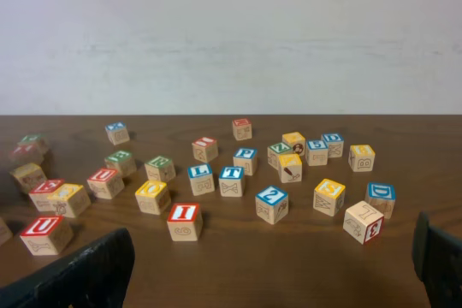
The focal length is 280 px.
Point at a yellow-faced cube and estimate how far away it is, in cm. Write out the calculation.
Position in the image: (329, 192)
Edge pixels: (323, 212), (334, 181)
Apparent span = sqrt((334 - 323)^2 + (212 - 181)^2) = 33 px
Actual span: about 4.1 cm
Depth = focal length * actual span / apparent span = 280 * 4.1 / 33 = 34.8 cm
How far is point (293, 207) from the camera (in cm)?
36.3
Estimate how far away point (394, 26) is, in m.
0.527
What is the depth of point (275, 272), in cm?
28.1
